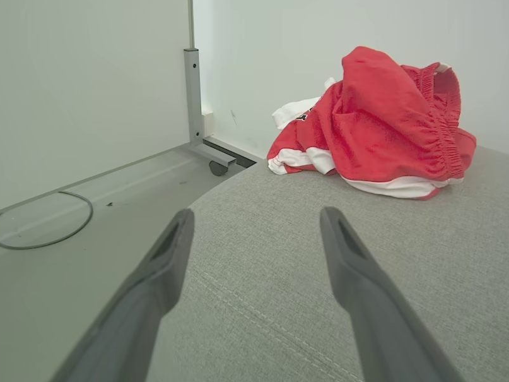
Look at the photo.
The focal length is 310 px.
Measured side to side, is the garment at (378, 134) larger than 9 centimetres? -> yes
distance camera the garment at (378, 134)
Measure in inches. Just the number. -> 13.8
